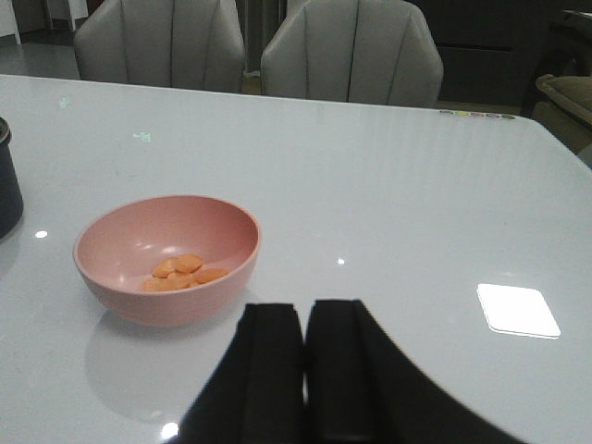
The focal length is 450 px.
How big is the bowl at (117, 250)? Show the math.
Actual size ≈ 12.4 cm
Edges: (75, 260), (255, 260)
Size in the image = 255 − 75 = 180 px
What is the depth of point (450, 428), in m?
0.070
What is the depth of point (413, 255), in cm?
44.3
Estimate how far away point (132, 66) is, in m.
1.360
